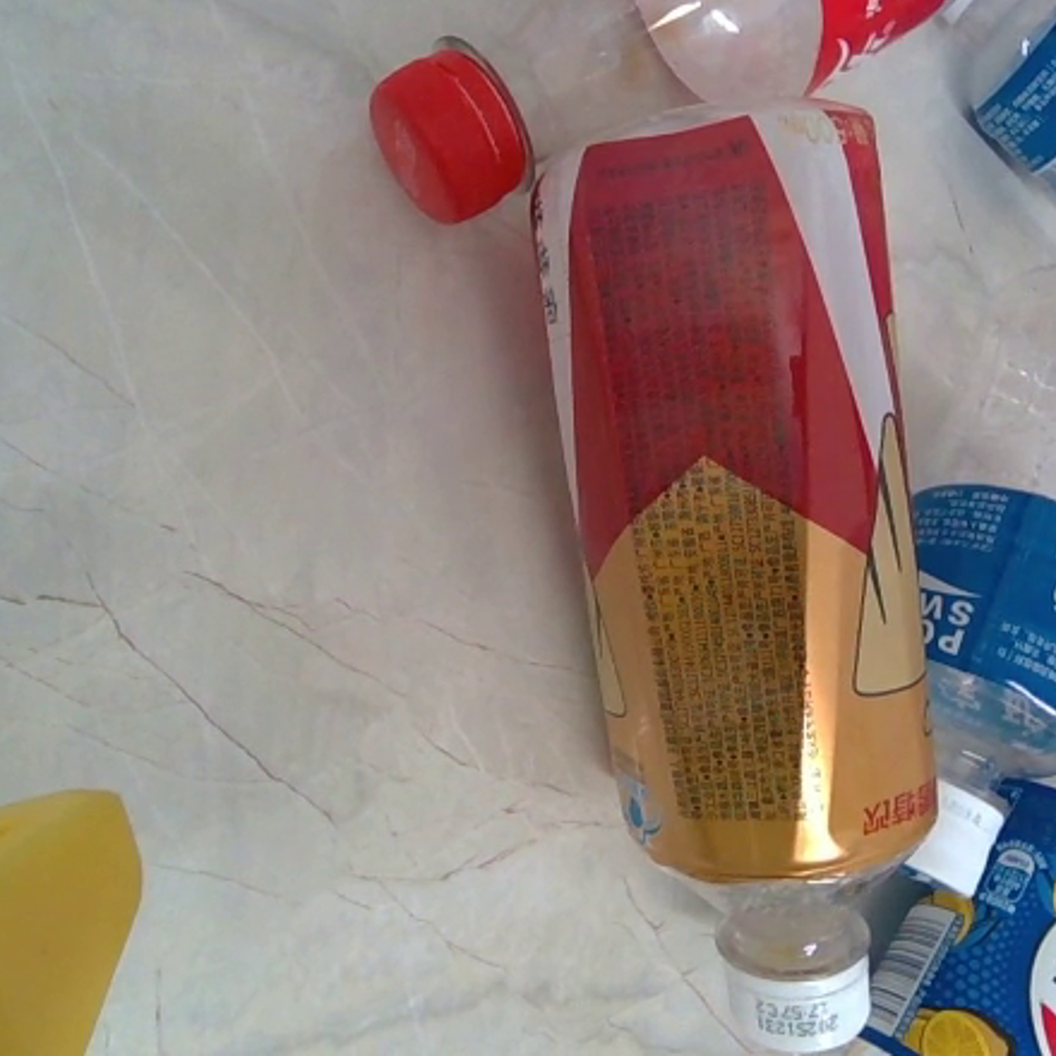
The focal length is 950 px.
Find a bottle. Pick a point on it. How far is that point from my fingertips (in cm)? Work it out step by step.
Where the fingertips would meet: pixel (606, 839), depth ≈ 9.3 cm
Bottle: pixel (711, 238), depth ≈ 16.1 cm
Ahead = object depth - fingertip depth = 16.1 - 9.3 = 6.8 cm
Right of the fingertips ≈ 1.8 cm
Down from the fingertips ≈ -7.7 cm
Straight-line distance = √(ahead² + right² + down²) = √(6.8² + 1.8² + (-7.7)²) = 10.4 cm
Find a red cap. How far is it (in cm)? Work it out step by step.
Pixel: (450, 133)
Edges: (408, 66), (493, 202)
Apparent size = √((493 - 408)² + (202 - 66)²) = 160 px
True size ≈ 2.8 cm
Depth = focal length × true size / apparent size = 950 × 2.8 / 160 = 16.6 cm
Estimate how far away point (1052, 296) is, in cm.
25.3
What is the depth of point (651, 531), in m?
0.169
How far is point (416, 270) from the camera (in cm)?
20.0
